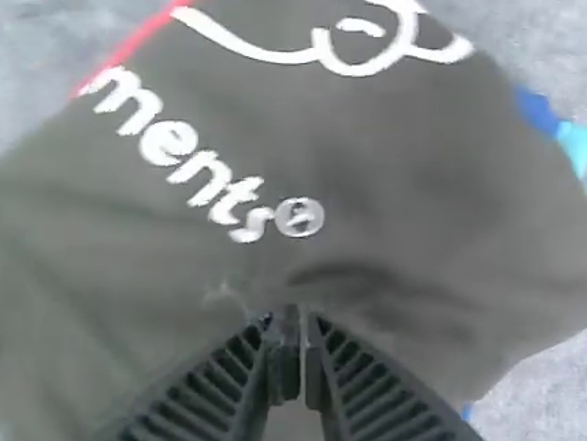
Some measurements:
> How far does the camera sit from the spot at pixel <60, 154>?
approximately 7.1 inches
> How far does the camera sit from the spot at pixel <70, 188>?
approximately 7.0 inches
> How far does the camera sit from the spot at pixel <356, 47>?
approximately 7.7 inches
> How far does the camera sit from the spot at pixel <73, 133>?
approximately 7.1 inches
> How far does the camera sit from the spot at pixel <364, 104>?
approximately 7.6 inches
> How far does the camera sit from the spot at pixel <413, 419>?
approximately 3.7 inches
